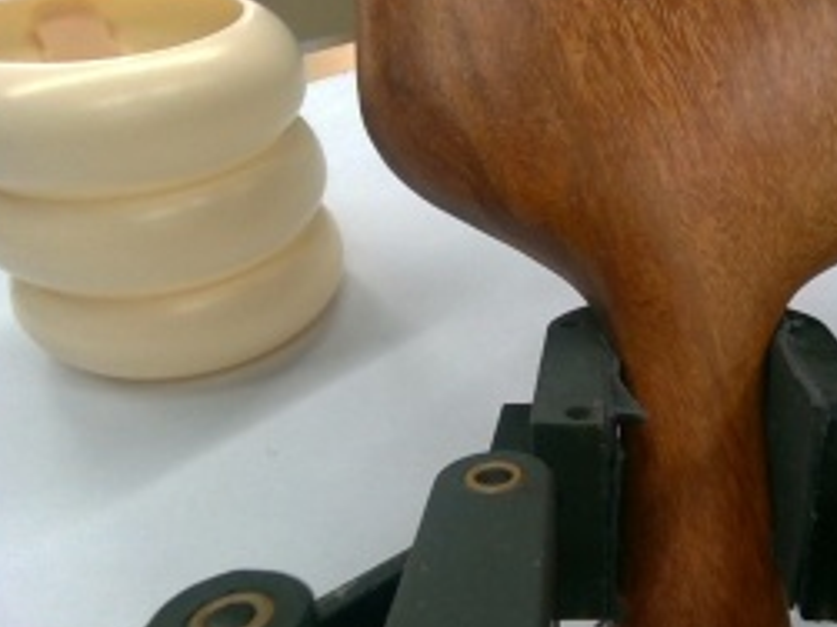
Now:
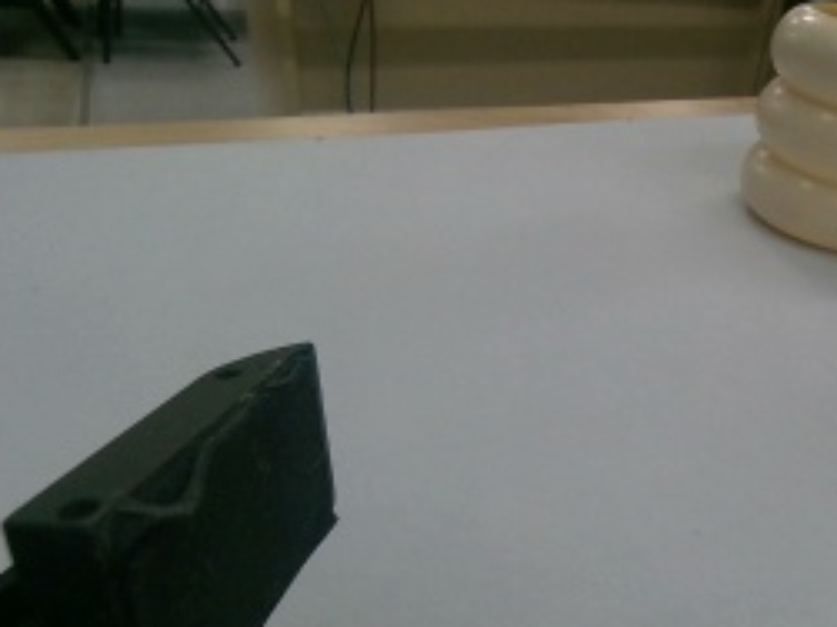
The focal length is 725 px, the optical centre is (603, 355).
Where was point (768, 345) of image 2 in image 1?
out of view
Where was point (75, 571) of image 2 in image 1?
on the gripper
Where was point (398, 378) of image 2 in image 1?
out of view
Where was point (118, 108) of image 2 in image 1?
out of view
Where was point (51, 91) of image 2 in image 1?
out of view
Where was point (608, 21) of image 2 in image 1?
out of view
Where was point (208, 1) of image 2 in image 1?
out of view
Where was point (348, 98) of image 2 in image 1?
out of view
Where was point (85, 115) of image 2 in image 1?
out of view
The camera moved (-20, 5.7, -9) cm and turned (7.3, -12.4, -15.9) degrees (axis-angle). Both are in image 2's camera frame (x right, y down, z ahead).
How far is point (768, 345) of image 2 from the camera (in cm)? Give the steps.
Match in image 1: out of view, so can't triangulate
Depth by eye ≈ 26.8 cm
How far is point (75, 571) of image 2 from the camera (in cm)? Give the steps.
Match in image 1: it moves with the camera, so can't triangulate
Depth by eye ≈ 5.5 cm
